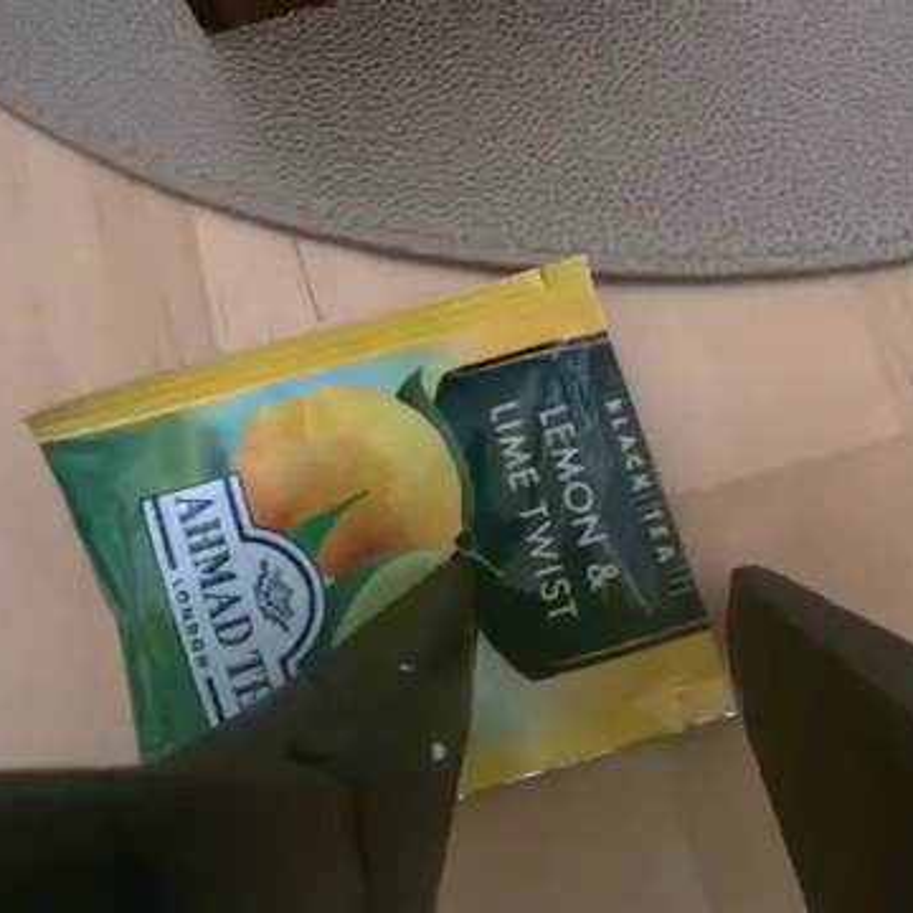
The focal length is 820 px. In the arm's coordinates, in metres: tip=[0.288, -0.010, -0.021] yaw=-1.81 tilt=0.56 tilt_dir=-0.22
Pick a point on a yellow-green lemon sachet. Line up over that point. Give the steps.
Yellow-green lemon sachet: pixel (401, 559)
Spot straight below the gripper: (613, 600)
Offset right in the image ≈ -0.027 m
Offset up in the image ≈ 0.004 m
Image right, in the arm's axes = (cos(yaw), sin(yaw)) = (cos(-1.81), sin(-1.81)) = (-0.237, -0.972)
Image up, in the arm's axes = (-sin(yaw), cos(yaw)) = (0.972, -0.237)
Move = offset right × image right + offset up × image up = -0.027 × (-0.237, -0.972) + 0.004 × (0.972, -0.237) = (0.010, 0.025) m
Goal = tip + move = (0.288, -0.010) + (0.010, 0.025) = (0.298, 0.015) m
Length of the move = √(0.010² + 0.025²) = 0.027 m
Lined up before moving (within 0.02 m)? 0.027 ≥ 0.02, so no
